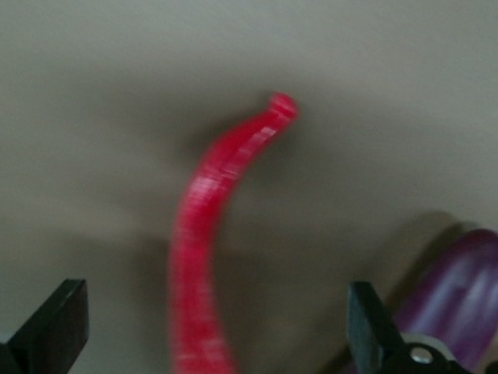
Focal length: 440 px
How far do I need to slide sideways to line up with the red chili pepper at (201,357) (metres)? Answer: Left by 0.012 metres
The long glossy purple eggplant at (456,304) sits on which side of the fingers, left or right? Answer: Right
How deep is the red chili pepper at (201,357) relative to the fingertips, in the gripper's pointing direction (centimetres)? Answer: Around 4.9 centimetres
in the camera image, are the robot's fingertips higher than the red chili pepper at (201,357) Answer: Yes
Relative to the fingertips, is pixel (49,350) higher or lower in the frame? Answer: Lower
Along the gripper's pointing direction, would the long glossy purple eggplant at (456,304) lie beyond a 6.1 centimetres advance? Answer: No
